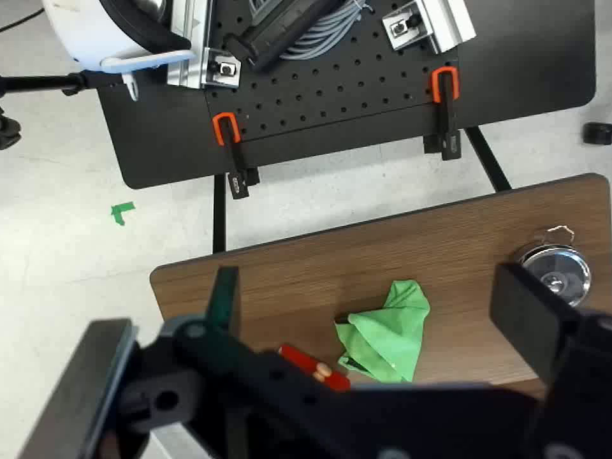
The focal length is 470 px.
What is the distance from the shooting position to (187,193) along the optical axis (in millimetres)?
1446

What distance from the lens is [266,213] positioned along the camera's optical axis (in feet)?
4.810

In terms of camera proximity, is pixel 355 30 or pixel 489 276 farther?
pixel 489 276

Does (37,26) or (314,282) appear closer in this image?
(314,282)

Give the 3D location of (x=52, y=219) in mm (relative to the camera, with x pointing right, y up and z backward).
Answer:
(-796, 31, -1446)

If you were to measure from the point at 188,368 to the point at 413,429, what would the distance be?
0.052 metres

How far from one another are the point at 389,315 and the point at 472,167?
88.1 cm

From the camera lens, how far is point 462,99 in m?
0.601

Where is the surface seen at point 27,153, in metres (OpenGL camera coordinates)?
(-0.831, 0.228, -1.373)

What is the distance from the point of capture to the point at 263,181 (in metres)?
1.438

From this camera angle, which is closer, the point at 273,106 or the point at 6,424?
the point at 273,106

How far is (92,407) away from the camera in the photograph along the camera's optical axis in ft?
0.281

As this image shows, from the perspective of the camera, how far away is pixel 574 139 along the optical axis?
53.86 inches

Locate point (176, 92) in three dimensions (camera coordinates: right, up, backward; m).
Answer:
(-0.170, 0.180, -0.612)

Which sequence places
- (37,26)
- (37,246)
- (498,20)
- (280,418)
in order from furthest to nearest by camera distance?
(37,246)
(37,26)
(498,20)
(280,418)

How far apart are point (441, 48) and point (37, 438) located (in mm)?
580

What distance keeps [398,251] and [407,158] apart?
31.35 inches

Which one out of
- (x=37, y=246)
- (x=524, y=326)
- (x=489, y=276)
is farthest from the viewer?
(x=37, y=246)

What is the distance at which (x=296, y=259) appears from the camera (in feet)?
2.198

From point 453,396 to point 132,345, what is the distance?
71mm

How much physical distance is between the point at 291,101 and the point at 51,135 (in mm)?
1049

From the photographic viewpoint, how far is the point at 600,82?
4.325 feet

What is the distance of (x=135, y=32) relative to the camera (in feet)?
1.640
